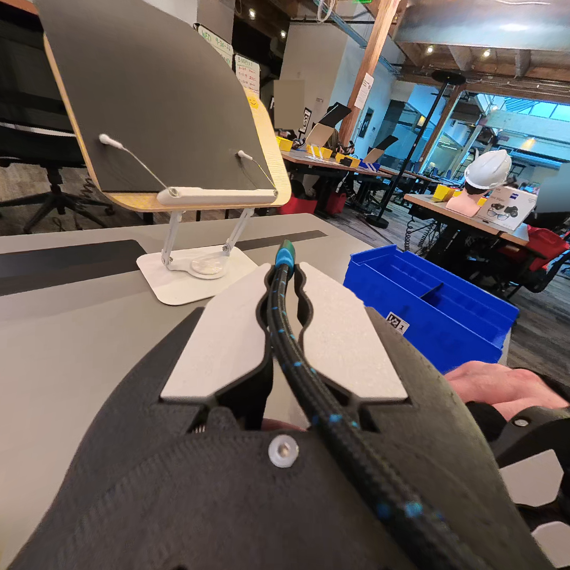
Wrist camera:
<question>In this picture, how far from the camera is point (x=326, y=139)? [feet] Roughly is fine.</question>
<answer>9</answer>
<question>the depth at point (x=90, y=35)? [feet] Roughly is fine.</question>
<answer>1</answer>
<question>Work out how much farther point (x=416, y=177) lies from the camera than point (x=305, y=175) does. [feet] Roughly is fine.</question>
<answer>5</answer>
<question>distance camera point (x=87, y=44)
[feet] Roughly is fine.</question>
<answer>1</answer>
